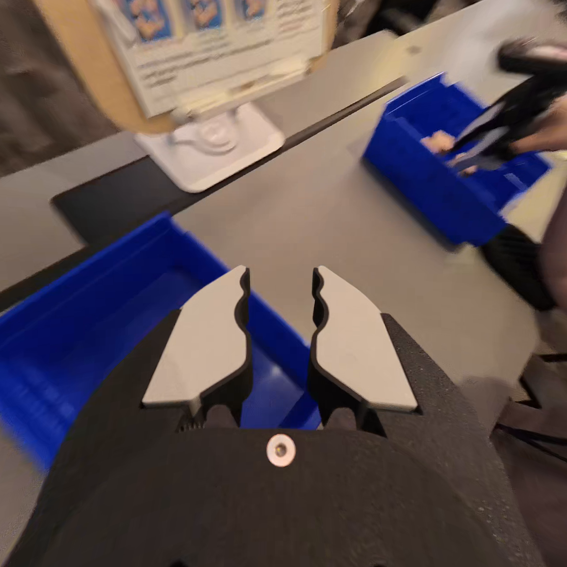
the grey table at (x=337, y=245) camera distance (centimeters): 41.7
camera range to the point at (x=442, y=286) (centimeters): 43.4
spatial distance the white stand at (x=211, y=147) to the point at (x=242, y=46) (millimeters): 173
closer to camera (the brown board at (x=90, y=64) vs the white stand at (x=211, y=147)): brown board
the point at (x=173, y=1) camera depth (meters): 0.213
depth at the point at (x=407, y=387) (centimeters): 6.7
